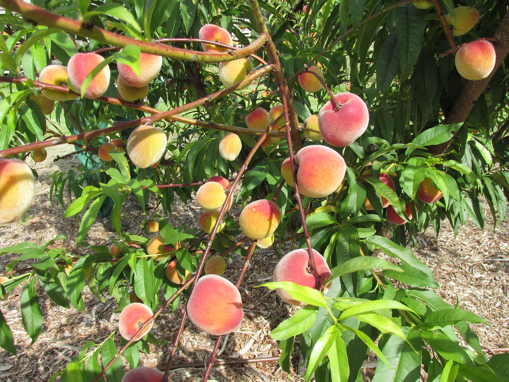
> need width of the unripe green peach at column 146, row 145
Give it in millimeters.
I'd say 53 millimeters.
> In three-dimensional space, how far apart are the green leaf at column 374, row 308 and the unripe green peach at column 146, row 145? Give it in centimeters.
I get 35.2 centimeters.
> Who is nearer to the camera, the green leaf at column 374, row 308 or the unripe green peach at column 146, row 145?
It looks like the green leaf is nearer.
